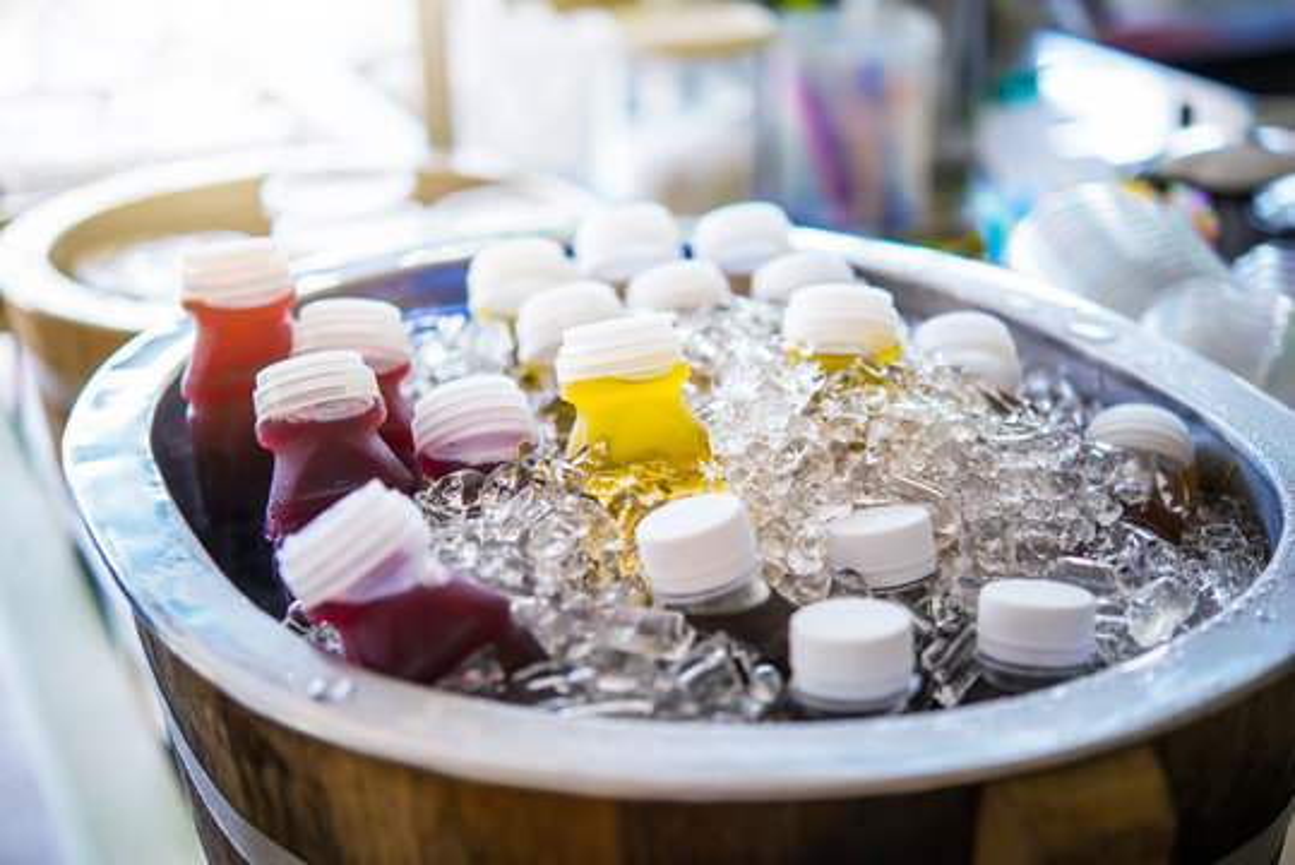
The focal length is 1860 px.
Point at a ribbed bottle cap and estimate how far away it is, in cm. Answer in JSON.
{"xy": [354, 544], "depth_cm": 51.8}
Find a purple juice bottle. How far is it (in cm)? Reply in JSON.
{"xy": [395, 592], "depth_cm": 52.9}
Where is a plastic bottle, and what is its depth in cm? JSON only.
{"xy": [231, 366], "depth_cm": 67.2}
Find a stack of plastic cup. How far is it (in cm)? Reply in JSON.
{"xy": [1111, 246], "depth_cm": 89.5}
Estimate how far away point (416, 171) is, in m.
1.218
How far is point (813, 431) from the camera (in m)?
0.621
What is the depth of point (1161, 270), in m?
0.878
